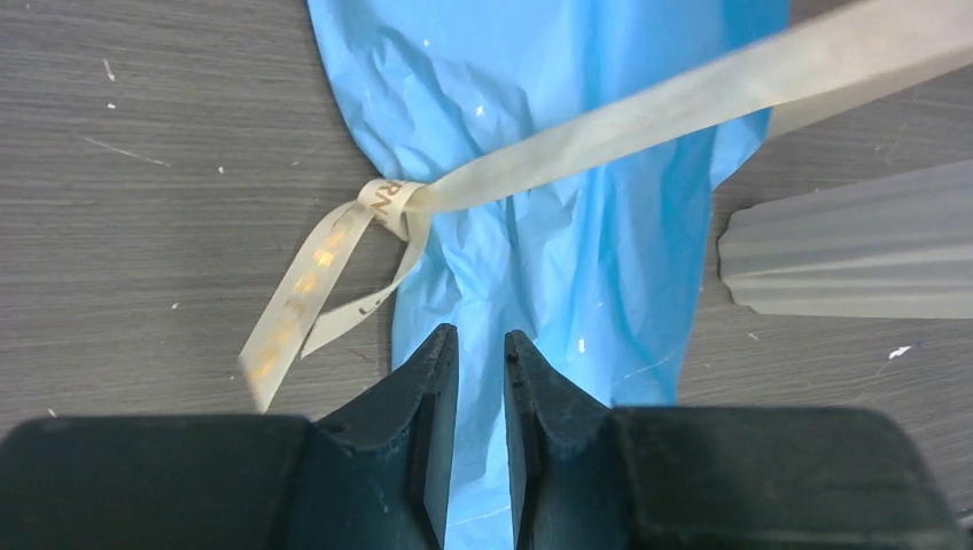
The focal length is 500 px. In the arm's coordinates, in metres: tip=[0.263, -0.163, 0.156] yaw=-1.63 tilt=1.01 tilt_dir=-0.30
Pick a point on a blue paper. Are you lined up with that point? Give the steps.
Blue paper: at (566, 262)
Going straight down, the gripper lands at: (396, 330)
Gap right in the picture ~ 0.069 m
Gap up in the picture ~ 0.034 m
Picture right, in the arm's axes = (cos(yaw), sin(yaw)) = (cos(-1.63), sin(-1.63)) = (-0.059, -0.998)
Picture up, in the arm's axes = (-sin(yaw), cos(yaw)) = (0.998, -0.059)
Move = gap right * picture right + gap up * picture up = 0.069 * (-0.059, -0.998) + 0.034 * (0.998, -0.059) = (0.030, -0.071) m
New position = tip + move = (0.263, -0.163) + (0.030, -0.071) = (0.293, -0.234) m
Distance to move = sqrt(0.030**2 + (-0.071)**2) = 0.077 m
Lined up (within 0.02 m)? 0.077 >= 0.02, so no
